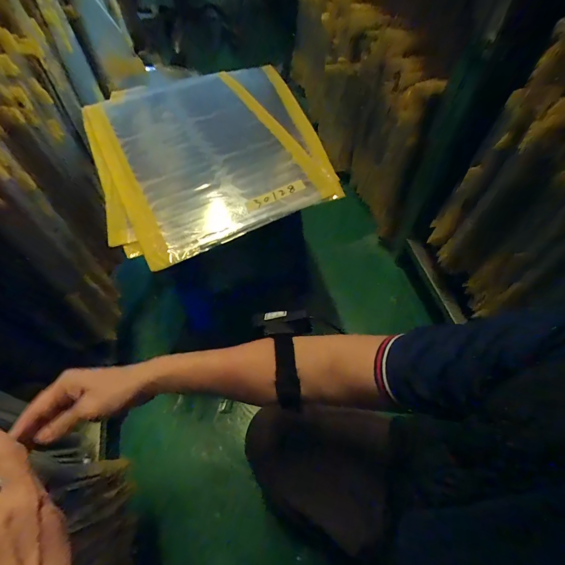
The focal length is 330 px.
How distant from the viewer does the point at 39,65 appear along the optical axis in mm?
553

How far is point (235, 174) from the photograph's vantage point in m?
0.539

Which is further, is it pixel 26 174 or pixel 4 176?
pixel 26 174

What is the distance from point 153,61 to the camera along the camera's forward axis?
1.733m

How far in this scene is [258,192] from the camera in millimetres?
536

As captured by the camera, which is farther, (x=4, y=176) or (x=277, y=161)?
(x=277, y=161)

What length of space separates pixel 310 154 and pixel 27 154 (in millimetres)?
441

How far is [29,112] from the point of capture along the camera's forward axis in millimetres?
494

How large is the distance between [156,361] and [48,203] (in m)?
0.333

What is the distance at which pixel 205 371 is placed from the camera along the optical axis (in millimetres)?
346

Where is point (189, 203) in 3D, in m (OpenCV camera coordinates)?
(-0.147, -0.124, 0.516)

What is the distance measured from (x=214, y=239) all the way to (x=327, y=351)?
0.249 m

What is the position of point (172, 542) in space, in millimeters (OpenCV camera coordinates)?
(-173, 407, 514)

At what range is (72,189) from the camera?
58.6 centimetres

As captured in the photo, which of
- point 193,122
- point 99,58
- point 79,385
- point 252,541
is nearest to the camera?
point 79,385

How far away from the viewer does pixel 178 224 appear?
0.499m

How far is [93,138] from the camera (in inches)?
23.74

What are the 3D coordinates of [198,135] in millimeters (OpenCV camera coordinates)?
(-163, -284, 632)

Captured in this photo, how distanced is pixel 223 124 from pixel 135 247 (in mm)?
325

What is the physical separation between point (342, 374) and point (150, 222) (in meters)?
0.363

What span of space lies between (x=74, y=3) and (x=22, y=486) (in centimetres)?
121.2

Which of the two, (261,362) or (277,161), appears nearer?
(261,362)

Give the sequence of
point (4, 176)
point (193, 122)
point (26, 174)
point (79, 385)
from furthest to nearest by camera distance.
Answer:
1. point (193, 122)
2. point (26, 174)
3. point (4, 176)
4. point (79, 385)
